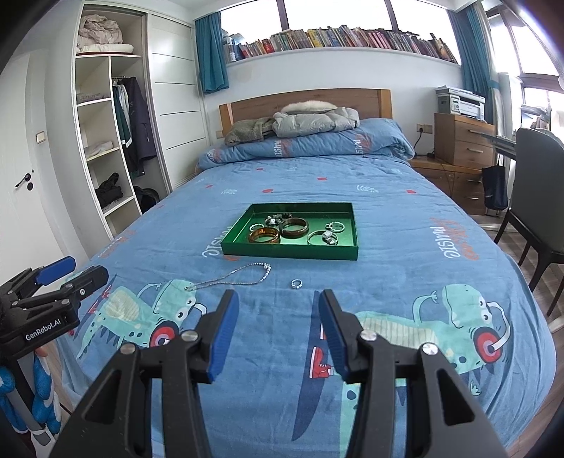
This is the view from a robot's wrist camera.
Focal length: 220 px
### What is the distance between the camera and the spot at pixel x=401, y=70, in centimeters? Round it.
Its depth is about 124 cm.

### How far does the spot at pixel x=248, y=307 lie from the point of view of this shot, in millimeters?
Estimated at 356 mm.

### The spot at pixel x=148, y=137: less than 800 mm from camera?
nope

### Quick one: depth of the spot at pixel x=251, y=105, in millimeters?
About 1706 mm.

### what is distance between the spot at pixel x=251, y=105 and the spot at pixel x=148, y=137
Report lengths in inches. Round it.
Estimated: 38 in.

